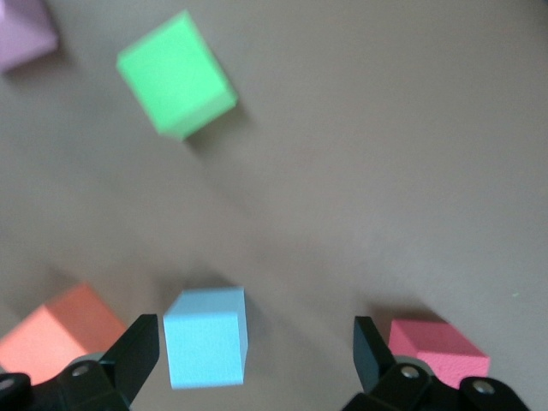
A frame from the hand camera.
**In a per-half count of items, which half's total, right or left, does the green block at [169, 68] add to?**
Left.

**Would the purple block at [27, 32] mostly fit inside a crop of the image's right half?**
No.

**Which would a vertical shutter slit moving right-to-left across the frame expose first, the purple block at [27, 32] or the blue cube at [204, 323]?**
The blue cube.

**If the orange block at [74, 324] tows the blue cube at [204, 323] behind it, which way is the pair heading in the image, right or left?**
Left.

